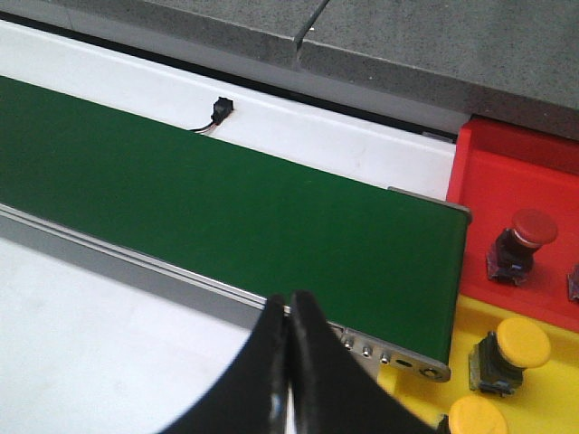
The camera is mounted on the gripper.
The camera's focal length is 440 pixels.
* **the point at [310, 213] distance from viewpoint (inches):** 15.8
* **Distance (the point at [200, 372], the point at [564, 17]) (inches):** 24.8
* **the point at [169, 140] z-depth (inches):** 17.9
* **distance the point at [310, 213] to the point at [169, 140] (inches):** 6.6
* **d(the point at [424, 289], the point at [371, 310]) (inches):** 1.9
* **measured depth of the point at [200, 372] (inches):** 14.8
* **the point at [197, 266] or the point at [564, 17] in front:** point at [197, 266]
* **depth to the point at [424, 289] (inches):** 14.0
